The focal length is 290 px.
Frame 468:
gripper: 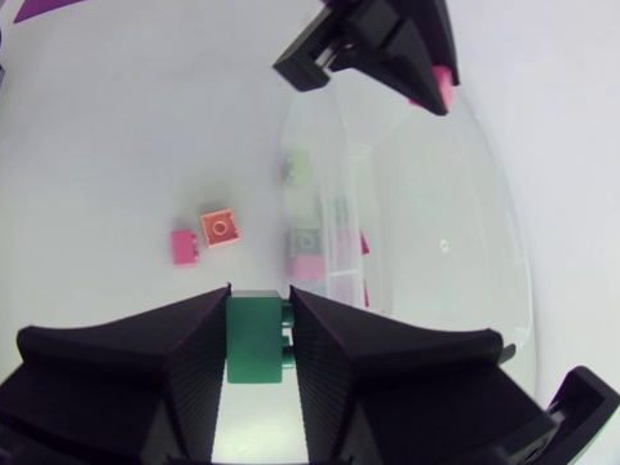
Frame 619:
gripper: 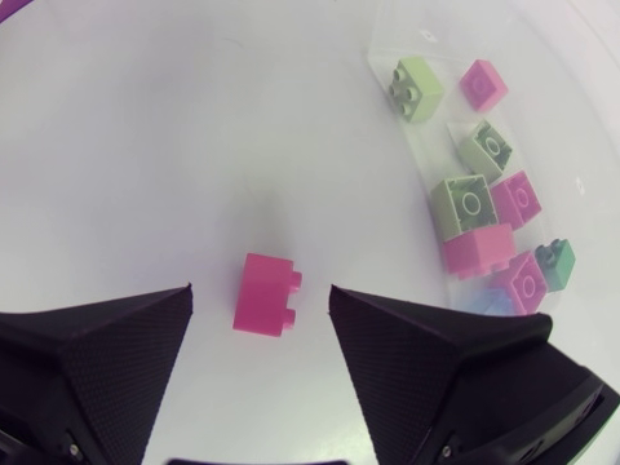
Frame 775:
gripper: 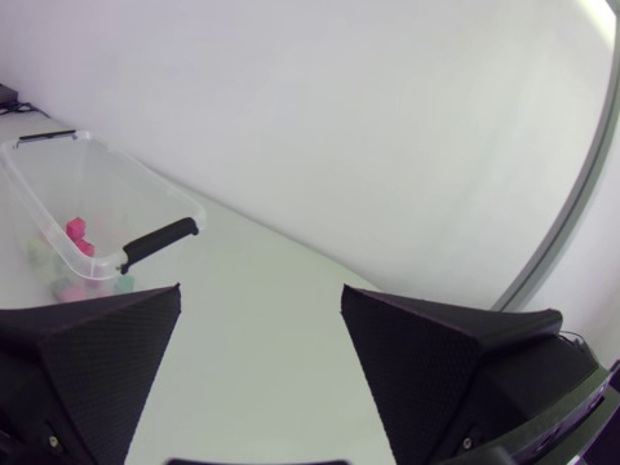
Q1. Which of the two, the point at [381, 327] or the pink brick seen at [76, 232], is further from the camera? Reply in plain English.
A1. Between the point at [381, 327] and the pink brick seen at [76, 232], the object deeper in the scene is the pink brick seen at [76, 232].

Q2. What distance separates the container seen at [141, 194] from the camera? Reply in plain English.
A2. The distance between the lens and the container seen at [141, 194] is 36.6 centimeters.

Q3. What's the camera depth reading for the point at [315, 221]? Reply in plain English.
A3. From the lens, the point at [315, 221] is about 78.0 centimeters away.

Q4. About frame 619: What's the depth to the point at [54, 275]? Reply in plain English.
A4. From the look of it, the point at [54, 275] is 17.6 centimeters from the camera.

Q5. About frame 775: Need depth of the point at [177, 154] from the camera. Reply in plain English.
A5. The z-distance from the camera to the point at [177, 154] is 71.1 centimeters.

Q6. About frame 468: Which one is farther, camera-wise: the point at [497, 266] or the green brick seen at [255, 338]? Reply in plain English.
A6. Out of the point at [497, 266] and the green brick seen at [255, 338], the one further from the camera is the point at [497, 266].

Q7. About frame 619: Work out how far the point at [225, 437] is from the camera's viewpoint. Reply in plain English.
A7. The distance between the lens and the point at [225, 437] is 18.1 centimeters.

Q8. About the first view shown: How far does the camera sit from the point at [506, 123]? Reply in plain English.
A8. The point at [506, 123] lies at roughly 48.5 centimeters from the camera.

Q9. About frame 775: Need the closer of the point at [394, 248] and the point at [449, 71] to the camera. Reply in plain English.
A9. When the point at [394, 248] and the point at [449, 71] are compared by distance to the camera, the closer is the point at [449, 71].

